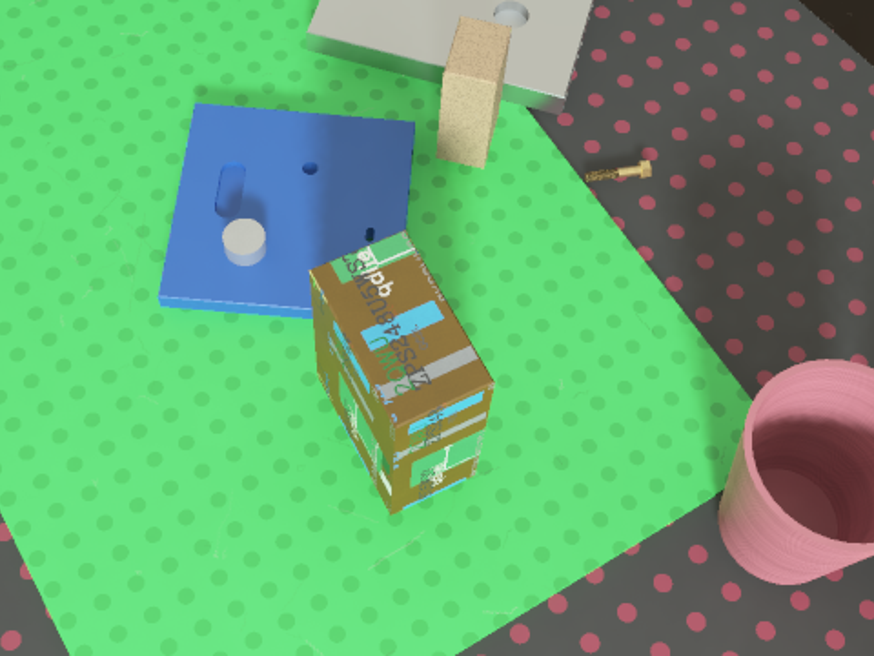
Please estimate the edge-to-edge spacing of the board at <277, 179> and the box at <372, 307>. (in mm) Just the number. 7
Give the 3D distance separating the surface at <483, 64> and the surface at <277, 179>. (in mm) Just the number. 112
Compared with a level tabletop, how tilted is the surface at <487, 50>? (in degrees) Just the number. 0
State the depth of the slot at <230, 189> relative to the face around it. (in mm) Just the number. 4
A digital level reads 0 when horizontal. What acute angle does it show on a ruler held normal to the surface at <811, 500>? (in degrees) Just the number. 90
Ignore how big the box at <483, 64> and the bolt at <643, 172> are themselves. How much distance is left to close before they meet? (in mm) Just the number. 48
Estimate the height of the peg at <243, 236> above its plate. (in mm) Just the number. 10
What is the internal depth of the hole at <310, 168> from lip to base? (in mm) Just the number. 6
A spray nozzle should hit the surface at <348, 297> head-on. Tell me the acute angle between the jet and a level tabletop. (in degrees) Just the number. 90
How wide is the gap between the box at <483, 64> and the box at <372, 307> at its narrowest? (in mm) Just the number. 100
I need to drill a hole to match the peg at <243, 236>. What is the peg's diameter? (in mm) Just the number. 19
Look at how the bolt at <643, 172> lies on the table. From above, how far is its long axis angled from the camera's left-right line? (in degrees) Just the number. 11
